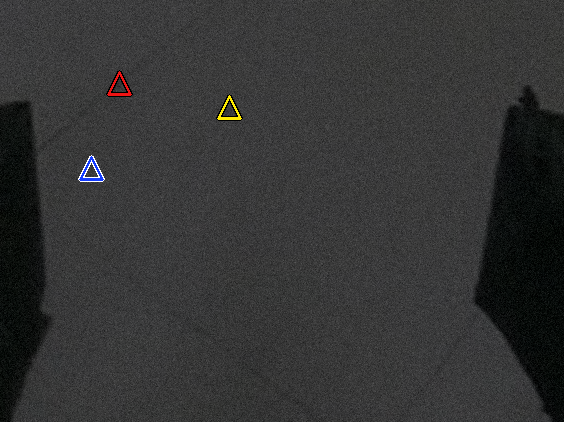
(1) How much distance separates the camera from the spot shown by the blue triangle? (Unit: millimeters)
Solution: I'd say 185 millimetres.
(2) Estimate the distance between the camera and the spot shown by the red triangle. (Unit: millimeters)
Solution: Depth: 199 millimetres.
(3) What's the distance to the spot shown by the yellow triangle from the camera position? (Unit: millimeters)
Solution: The spot shown by the yellow triangle sits about 199 millimetres away.
